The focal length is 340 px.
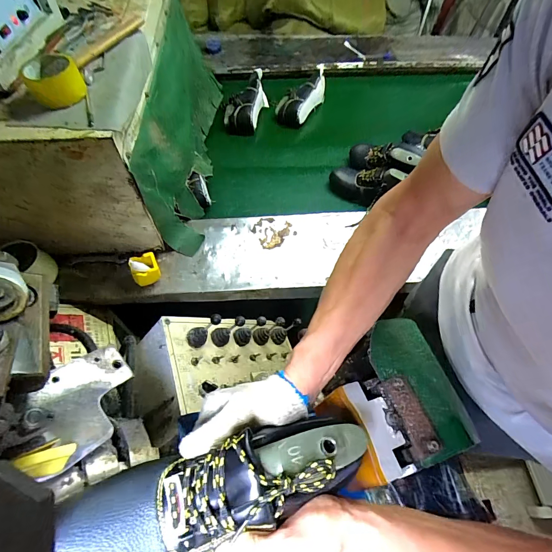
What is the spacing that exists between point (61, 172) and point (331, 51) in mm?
1143

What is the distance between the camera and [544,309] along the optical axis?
0.264 metres

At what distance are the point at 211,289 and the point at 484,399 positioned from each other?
591 millimetres

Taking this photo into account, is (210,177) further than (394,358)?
Yes

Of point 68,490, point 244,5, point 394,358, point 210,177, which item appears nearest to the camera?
point 68,490

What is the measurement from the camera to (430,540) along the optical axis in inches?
11.35

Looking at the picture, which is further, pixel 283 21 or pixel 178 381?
pixel 283 21

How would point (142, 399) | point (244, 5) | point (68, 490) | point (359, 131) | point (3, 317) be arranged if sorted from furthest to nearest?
point (244, 5) → point (359, 131) → point (142, 399) → point (68, 490) → point (3, 317)

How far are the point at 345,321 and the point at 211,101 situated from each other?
111.3cm

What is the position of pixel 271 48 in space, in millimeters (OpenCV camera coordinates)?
(-19, -873, 1293)

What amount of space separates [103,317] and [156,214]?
30.5cm

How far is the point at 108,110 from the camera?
636 millimetres

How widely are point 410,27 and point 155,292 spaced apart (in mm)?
2107

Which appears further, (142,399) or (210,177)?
(210,177)

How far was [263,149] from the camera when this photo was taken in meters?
1.195

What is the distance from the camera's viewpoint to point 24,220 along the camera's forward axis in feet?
2.455

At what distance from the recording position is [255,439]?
30.0 cm

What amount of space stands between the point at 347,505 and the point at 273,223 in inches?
28.01

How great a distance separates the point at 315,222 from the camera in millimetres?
933

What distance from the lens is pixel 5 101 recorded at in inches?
24.61

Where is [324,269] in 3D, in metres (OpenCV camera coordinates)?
(0.125, -0.016, 0.866)

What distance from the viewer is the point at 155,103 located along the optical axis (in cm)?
82.2

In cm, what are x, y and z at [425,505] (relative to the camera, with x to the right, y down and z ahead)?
(25.1, 38.5, 56.5)
